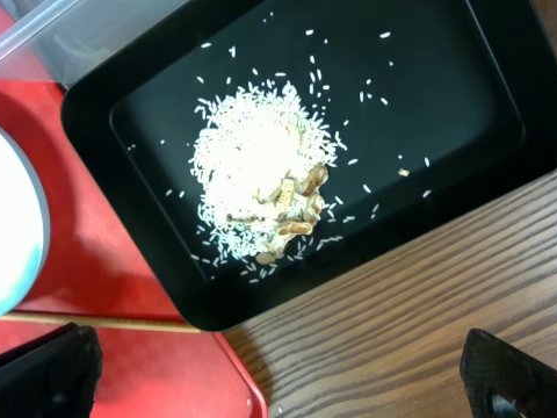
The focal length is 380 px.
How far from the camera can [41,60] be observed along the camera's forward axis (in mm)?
198

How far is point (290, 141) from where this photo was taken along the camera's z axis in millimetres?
257

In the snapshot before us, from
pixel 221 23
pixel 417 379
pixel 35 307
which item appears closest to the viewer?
pixel 221 23

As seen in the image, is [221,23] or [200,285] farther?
[200,285]

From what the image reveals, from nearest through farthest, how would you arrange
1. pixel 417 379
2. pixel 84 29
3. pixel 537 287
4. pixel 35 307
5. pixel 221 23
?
1. pixel 84 29
2. pixel 221 23
3. pixel 537 287
4. pixel 417 379
5. pixel 35 307

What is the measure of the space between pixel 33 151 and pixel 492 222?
342 mm

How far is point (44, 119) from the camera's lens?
0.280 m

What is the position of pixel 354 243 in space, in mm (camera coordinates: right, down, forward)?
(54, 24, 267)

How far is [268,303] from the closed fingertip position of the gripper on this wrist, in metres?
0.170

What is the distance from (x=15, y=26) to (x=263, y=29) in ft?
0.458

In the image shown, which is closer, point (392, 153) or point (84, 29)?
point (84, 29)

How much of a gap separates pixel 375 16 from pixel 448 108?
0.248ft

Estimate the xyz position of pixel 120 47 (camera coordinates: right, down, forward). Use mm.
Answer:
(-103, -105, 244)

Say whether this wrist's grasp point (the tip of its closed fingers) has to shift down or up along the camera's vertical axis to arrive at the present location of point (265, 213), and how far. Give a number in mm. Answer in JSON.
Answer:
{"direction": "up", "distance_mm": 32}

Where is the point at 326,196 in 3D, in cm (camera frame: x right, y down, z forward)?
(3.4, -0.9, 26.6)

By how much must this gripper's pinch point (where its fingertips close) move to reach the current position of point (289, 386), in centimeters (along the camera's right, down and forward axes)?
(0.9, 11.0, 21.2)

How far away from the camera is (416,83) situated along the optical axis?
243 millimetres

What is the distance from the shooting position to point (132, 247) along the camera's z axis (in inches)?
11.57

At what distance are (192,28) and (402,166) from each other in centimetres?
16.4

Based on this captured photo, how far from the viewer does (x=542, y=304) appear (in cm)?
26.7

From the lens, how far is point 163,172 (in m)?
0.277

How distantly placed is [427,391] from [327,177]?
0.188 metres

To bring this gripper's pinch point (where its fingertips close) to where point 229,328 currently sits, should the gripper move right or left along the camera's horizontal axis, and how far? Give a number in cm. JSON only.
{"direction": "left", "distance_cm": 3.4}

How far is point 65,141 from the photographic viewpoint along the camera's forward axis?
0.281 meters

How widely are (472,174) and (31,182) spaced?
308 mm

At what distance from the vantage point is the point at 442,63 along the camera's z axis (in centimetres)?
23.9

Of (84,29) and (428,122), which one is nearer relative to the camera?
(84,29)
